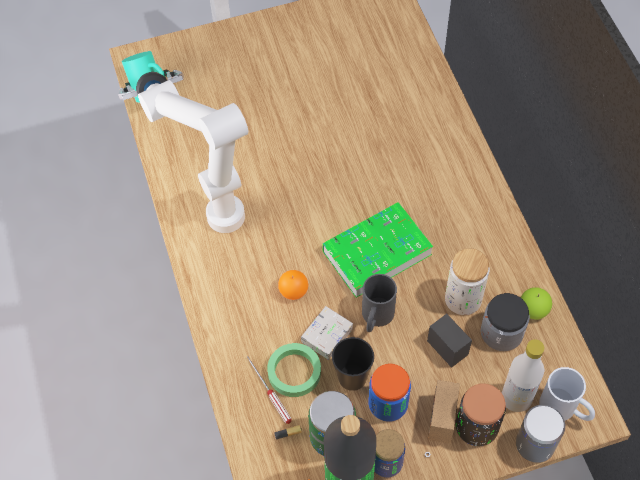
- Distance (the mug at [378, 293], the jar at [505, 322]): 0.27 m
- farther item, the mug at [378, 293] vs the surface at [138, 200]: the surface at [138, 200]
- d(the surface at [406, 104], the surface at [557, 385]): 0.74 m
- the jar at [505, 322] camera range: 2.03 m
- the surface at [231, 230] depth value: 2.24 m
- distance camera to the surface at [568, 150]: 2.30 m
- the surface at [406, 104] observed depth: 2.42 m
